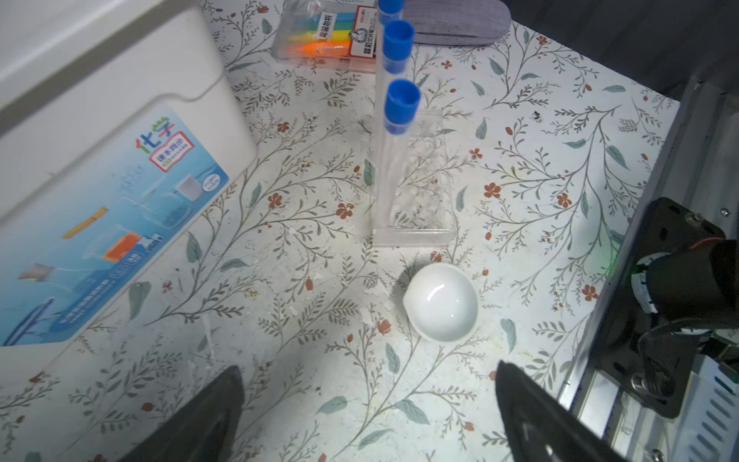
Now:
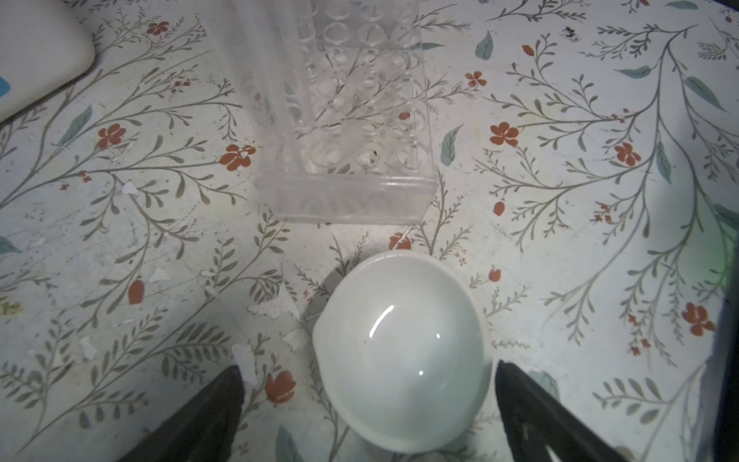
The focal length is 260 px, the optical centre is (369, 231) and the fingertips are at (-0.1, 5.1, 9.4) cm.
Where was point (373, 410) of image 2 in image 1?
[431, 331]
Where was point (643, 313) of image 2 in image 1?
[561, 290]
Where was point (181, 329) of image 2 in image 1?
[334, 301]
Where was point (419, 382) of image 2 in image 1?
[450, 320]
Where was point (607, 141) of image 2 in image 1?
[552, 192]
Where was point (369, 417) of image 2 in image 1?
[430, 334]
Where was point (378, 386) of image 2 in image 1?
[433, 322]
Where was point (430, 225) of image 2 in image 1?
[451, 246]
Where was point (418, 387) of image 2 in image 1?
[450, 322]
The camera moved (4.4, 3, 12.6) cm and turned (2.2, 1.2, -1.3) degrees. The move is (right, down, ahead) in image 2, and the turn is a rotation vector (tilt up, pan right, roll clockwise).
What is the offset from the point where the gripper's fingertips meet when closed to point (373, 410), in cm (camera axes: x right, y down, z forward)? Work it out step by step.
Same point in image 1: (431, 331)
Lens distortion: small, but non-square pixels can throw off triangulation
Depth by eye ≈ 9.6 cm
Right of the camera ≈ 0.1 cm
Down from the camera ≈ 6.2 cm
Offset = (right, down, depth) - fingertips = (0.1, 6.2, 9.6) - (-0.1, 5.1, 9.4) = (0.2, 1.1, 0.2) cm
Would the fingertips close on that exact spot? maybe
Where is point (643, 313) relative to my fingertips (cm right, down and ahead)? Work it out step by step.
Same point in image 1: (561, 290)
Lens distortion: small
Without the rotation = (561, 290) rotated by (-2.2, -1.2, 1.3) degrees = (553, 304)
Shift in x = 553 - 643 = -90 px
Pixels from centre = 553 - 369 = 184 px
Depth = (focal length × move right - pixels from centre × move ahead) / shift = (260 × 4.4 - 184 × 12.6) / (-90) = (1144 - 2318.4) / (-90) = -1174.4 / (-90) = 13.0 cm
Right of the camera ≈ 13.8 cm
Down from the camera ≈ 3.9 cm
Offset = (right, down, depth) - fingertips = (13.8, 3.9, 13.0) - (-0.1, 5.1, 9.4) = (13.9, -1.2, 3.6) cm
Would the fingertips close on that exact spot? no
